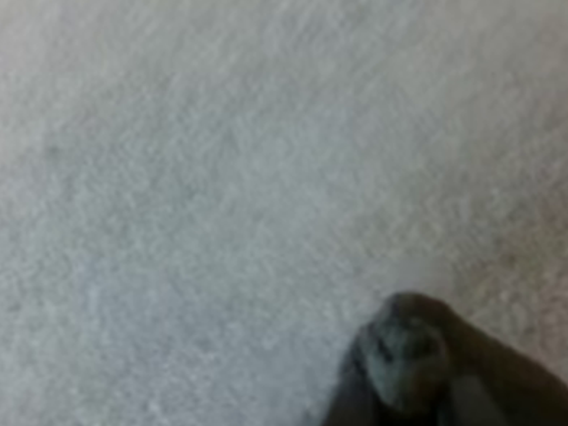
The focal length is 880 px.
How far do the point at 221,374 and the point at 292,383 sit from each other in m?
0.03

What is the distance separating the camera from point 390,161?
0.872ft

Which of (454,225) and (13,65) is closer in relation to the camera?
(454,225)

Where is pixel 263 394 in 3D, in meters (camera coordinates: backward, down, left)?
(-0.269, 0.056, 0.006)

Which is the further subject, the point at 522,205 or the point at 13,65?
the point at 13,65

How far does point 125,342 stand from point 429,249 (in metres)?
0.11

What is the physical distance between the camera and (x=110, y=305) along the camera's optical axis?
30.5cm

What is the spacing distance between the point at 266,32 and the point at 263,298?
0.09m

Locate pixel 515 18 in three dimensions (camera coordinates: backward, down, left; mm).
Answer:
(-257, -57, -68)

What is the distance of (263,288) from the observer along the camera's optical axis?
27.7 centimetres

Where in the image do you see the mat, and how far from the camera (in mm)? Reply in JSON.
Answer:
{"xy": [179, 104], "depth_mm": 307}

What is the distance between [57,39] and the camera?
1.106ft

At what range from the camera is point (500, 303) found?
240 mm

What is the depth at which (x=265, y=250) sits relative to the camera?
0.28 m

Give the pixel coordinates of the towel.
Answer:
(403, 355)

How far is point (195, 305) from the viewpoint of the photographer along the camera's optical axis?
28.8 cm

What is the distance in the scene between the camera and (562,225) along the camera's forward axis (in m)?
0.24

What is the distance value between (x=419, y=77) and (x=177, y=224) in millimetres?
94
